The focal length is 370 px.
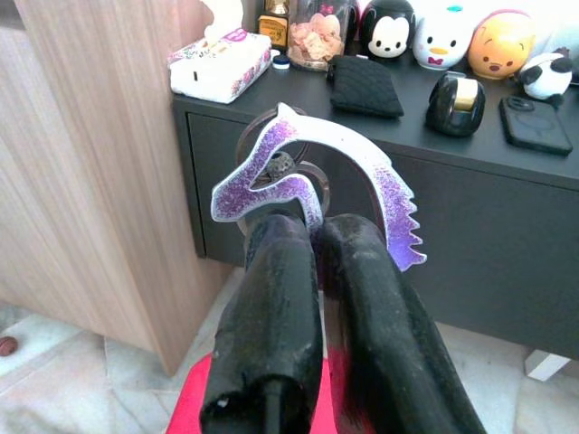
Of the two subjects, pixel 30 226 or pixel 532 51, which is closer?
pixel 30 226

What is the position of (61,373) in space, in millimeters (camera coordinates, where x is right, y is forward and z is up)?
(-462, 768, -347)

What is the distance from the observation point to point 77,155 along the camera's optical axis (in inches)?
15.98

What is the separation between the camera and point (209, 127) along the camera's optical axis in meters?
0.525

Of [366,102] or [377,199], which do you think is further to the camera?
[366,102]

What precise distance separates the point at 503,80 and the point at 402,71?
18.5 centimetres

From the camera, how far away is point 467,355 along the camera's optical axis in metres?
0.831

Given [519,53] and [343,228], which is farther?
[519,53]

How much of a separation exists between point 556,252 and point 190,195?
55.4 cm

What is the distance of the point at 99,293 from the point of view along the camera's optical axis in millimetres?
613

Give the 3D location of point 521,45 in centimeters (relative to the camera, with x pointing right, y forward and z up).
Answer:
(40.8, 60.5, 27.8)

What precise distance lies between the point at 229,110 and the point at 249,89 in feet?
0.237

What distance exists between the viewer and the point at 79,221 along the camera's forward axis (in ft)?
1.618

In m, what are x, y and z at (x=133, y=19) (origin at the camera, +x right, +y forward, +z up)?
(-0.170, 0.420, 0.220)

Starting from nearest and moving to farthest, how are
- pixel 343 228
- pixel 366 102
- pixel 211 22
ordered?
1. pixel 343 228
2. pixel 366 102
3. pixel 211 22

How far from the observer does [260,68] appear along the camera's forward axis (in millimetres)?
574

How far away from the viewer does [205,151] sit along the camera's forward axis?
1.816 feet

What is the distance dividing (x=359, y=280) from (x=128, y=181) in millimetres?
473

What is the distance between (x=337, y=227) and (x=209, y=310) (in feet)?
2.743

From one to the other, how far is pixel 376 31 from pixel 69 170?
54.6cm

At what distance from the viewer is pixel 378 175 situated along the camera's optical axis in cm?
9.4

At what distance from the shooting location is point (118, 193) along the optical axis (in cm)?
46.9

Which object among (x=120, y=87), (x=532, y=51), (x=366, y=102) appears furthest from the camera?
(x=532, y=51)
